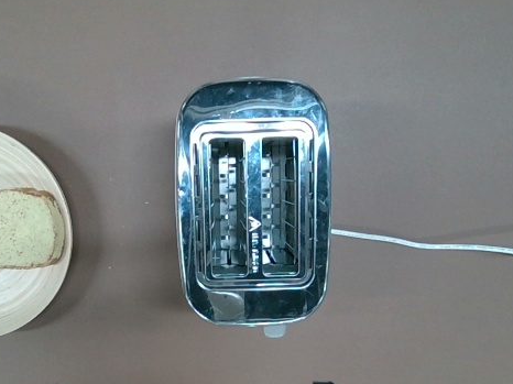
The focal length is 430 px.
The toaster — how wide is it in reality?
15.5 centimeters
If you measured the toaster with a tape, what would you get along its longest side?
24.7 centimeters
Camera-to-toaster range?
41.4 centimeters
